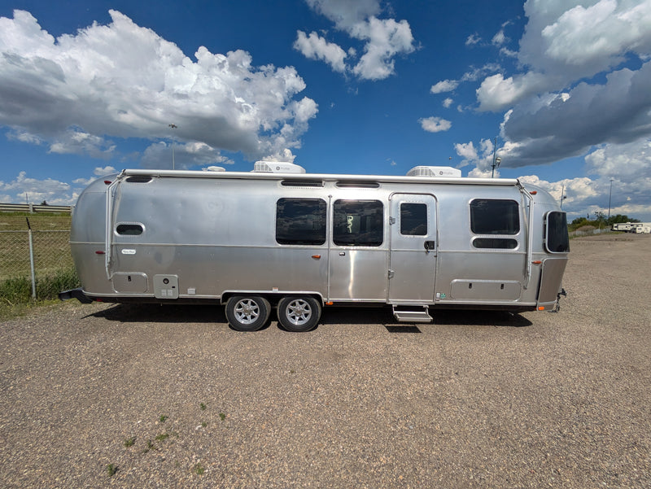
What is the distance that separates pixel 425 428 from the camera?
2.61 meters

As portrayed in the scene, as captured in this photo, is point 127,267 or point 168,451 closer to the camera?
point 168,451

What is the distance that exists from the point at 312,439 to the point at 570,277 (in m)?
11.6

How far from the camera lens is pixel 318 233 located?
4633 millimetres

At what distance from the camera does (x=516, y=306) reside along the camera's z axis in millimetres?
4719

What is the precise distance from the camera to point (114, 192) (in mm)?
4598

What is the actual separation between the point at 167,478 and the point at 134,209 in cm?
403

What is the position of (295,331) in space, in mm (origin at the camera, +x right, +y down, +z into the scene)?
(-522, 1530, 4723)

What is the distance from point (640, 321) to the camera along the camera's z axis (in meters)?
5.48

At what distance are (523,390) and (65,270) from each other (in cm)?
1046

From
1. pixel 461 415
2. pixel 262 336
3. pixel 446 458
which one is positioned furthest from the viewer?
pixel 262 336

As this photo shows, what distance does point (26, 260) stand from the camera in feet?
31.3

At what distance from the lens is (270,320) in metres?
5.24

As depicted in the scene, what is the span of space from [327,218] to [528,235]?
11.3 feet

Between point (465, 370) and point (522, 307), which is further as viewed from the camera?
point (522, 307)

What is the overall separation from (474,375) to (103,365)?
489 cm

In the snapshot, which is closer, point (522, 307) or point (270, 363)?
point (270, 363)

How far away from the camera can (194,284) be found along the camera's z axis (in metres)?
4.66

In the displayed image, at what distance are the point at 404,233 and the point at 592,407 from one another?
3.03m

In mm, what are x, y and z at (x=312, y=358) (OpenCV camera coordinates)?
(-191, 1617, 3816)

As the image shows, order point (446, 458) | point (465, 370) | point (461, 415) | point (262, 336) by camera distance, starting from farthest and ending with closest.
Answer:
point (262, 336), point (465, 370), point (461, 415), point (446, 458)

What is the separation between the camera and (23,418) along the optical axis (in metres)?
2.63

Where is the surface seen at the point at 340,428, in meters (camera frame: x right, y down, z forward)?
(0.14, 1.77, 2.58)
